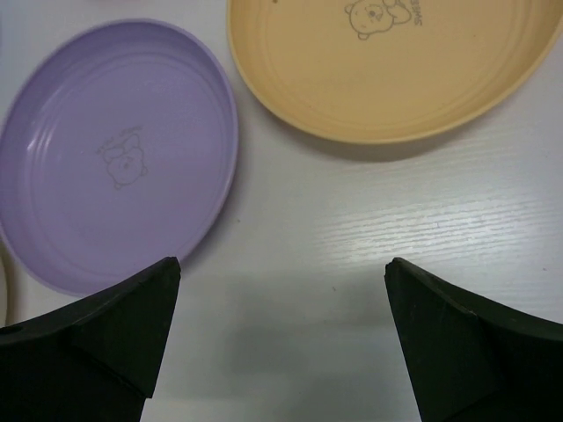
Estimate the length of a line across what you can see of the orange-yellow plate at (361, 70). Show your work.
Actual span: about 16.2 cm
Opposite edges: (240, 71), (532, 71)
Span in the image = 532 - 240 = 292 px
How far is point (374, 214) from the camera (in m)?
0.210
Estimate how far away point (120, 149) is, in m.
0.261
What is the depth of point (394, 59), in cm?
21.9
